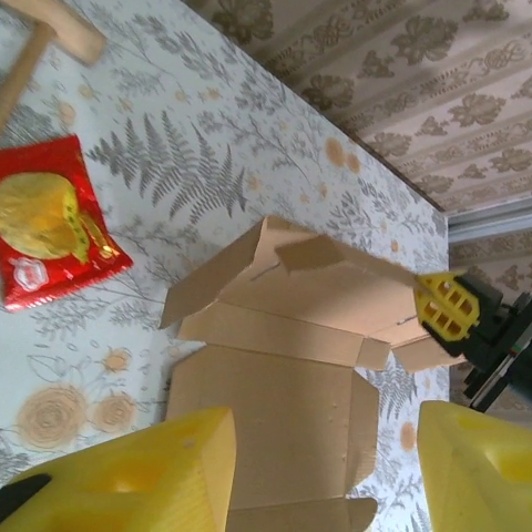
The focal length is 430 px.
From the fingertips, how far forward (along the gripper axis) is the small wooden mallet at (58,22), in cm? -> 28.3 cm.
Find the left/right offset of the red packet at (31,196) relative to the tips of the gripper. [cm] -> Roughly 19.2 cm to the left.
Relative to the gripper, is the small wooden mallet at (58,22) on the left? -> Yes.
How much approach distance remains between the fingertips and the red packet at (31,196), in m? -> Approx. 0.204 m.
